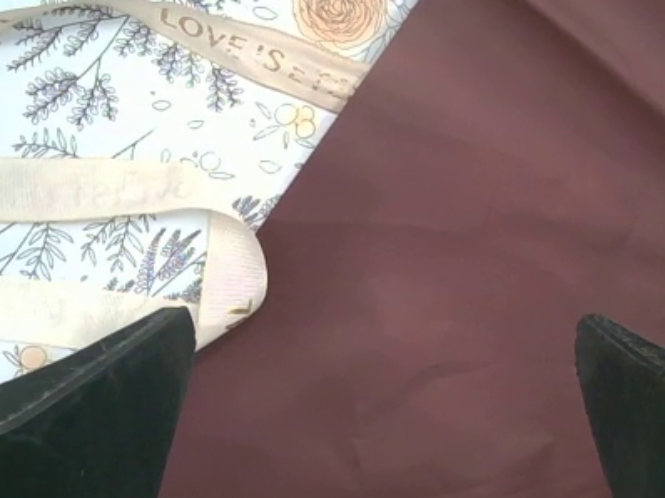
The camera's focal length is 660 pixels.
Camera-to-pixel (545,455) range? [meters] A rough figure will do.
0.30 m.
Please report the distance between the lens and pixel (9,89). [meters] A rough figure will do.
0.27 m.
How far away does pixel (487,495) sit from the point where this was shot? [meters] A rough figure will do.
0.29 m.
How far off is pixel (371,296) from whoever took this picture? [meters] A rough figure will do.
0.28 m.
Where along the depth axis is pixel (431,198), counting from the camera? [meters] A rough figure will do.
0.28 m.
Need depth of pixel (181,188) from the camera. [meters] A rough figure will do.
0.27 m.
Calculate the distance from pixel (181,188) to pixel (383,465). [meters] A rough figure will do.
0.15 m.
